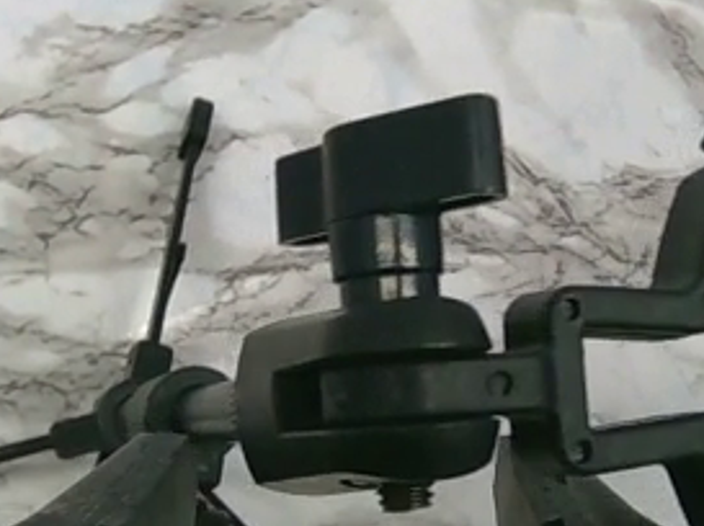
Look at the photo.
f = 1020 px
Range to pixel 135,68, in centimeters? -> Its depth is about 36.3 cm.
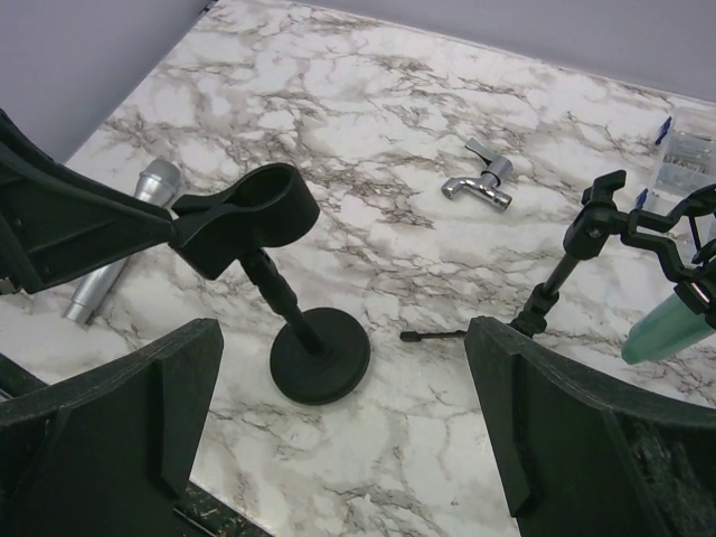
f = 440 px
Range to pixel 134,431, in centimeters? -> Its depth is about 9.3 cm.
